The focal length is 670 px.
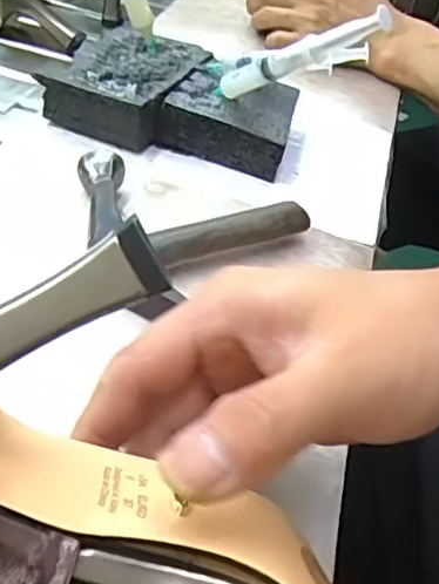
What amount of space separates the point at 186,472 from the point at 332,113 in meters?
0.452

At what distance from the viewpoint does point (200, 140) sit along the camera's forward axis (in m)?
0.452

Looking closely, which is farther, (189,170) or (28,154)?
(28,154)

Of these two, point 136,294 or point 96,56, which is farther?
point 96,56

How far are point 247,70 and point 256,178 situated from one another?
0.074m

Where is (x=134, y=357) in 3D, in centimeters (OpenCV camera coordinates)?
(-2.8, 2.2, 22.6)

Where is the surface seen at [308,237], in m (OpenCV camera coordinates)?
(0.055, -0.034, 0.409)

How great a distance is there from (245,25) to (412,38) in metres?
0.169

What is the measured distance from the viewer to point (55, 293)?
0.575ft

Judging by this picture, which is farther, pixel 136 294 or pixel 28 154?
pixel 28 154

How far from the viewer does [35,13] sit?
666mm

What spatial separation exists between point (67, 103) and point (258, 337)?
0.962 feet

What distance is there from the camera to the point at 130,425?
23.2 cm

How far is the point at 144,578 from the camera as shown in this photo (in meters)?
0.178

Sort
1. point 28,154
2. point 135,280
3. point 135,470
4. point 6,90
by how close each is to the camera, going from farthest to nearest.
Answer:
point 6,90, point 28,154, point 135,470, point 135,280

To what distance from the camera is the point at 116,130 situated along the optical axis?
44.7 cm

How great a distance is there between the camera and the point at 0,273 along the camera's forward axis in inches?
20.23

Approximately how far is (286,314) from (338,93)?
42.9 centimetres

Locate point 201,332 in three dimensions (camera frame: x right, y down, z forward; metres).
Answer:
(-0.006, 0.013, 0.223)

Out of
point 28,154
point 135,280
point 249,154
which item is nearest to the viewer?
point 135,280

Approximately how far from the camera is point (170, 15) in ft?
2.177

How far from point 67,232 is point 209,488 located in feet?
1.195

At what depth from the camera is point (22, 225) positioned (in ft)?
1.696
